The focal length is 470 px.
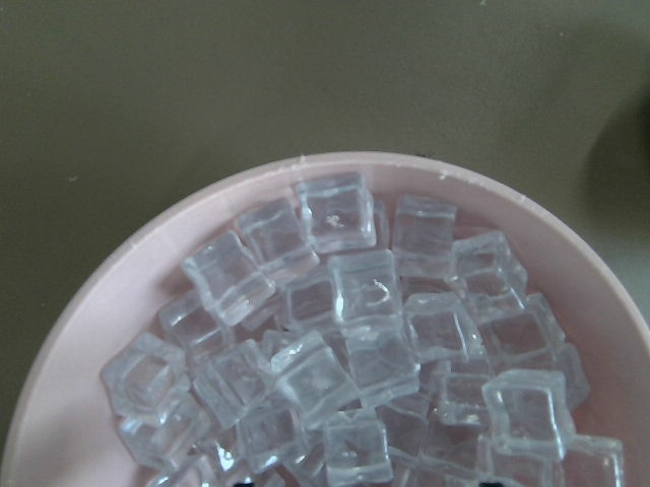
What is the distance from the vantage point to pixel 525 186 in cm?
24.8

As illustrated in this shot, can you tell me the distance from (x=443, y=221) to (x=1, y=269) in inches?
7.86

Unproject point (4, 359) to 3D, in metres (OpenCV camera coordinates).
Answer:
(-0.148, 0.054, 0.215)

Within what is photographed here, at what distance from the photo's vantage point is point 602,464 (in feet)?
0.509

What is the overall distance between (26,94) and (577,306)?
252mm

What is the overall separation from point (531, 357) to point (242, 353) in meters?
0.105

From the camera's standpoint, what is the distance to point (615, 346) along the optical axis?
0.154m

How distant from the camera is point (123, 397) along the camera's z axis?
0.541 feet

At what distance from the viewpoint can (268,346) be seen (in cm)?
18.1

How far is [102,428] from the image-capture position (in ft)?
0.543

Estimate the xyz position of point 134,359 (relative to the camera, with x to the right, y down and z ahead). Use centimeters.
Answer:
(-6.7, 4.1, 16.5)

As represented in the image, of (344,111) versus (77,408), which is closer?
(77,408)

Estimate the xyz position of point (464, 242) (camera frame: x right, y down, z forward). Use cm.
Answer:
(4.6, 0.0, 15.6)

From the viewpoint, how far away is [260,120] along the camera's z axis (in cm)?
23.3

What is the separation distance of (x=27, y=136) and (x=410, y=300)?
19.2cm

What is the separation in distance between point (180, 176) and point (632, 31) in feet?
0.841

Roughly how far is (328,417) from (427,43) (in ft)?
0.623

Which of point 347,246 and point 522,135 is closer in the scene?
point 347,246

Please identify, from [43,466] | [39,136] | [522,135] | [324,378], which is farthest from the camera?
[522,135]

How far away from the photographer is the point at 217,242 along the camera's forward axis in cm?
16.1

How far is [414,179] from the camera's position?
14.5 centimetres

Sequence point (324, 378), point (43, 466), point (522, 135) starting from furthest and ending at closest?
1. point (522, 135)
2. point (324, 378)
3. point (43, 466)
